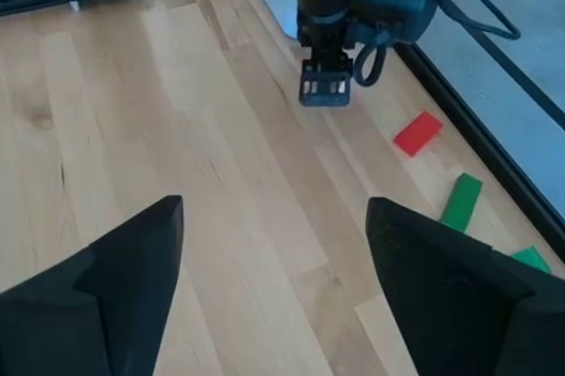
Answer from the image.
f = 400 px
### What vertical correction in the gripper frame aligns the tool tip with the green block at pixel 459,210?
down by 16.1 cm

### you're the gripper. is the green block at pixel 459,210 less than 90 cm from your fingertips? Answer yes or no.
yes

